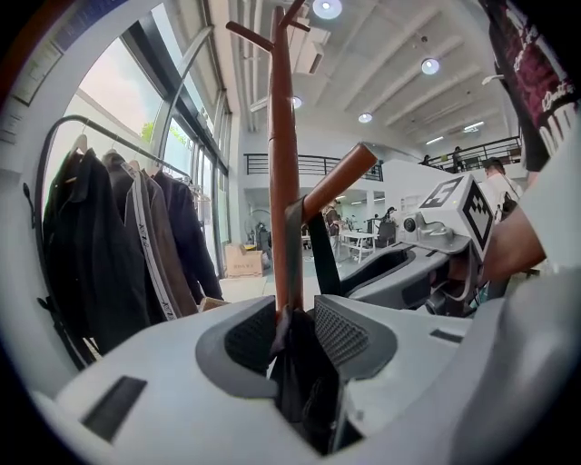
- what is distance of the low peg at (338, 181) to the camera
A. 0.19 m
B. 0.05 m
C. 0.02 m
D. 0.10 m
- D. 0.10 m
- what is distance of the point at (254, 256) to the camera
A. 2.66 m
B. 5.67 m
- A. 2.66 m
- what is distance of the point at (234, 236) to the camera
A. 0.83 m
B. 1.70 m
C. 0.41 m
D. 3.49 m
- D. 3.49 m
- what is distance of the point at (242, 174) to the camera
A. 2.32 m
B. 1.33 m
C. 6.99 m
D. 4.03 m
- D. 4.03 m
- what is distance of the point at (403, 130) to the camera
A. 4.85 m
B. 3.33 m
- A. 4.85 m
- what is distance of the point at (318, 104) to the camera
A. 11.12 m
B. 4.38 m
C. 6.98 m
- B. 4.38 m
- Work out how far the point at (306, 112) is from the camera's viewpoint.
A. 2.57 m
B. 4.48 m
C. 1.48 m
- B. 4.48 m
